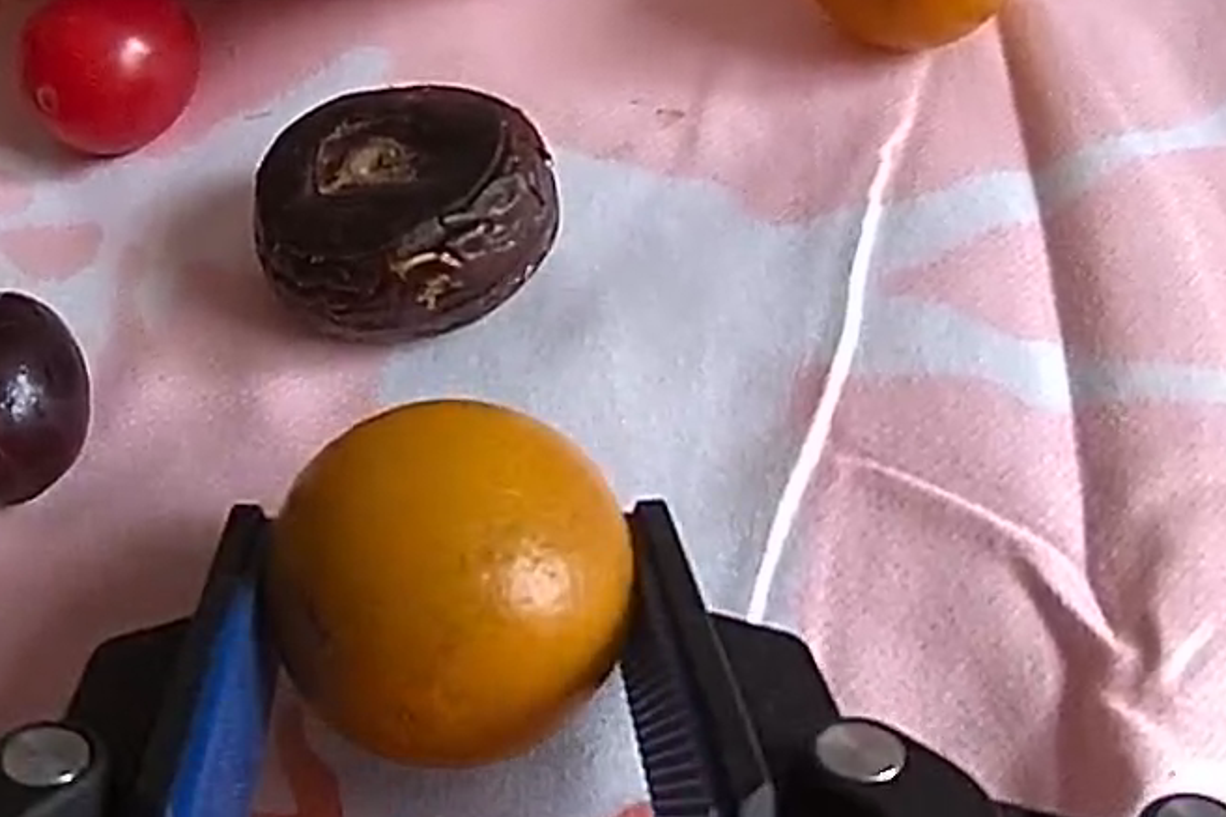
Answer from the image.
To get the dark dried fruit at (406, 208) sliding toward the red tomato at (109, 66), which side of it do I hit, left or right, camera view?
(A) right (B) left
A
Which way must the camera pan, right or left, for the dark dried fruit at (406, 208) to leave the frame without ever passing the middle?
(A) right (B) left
A
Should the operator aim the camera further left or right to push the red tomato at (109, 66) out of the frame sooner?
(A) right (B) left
A
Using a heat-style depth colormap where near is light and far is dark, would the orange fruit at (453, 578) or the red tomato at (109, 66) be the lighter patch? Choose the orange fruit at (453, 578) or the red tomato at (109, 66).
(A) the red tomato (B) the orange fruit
B
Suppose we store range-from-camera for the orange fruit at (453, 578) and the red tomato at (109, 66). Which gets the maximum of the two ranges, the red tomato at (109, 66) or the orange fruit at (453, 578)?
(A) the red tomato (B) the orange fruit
A
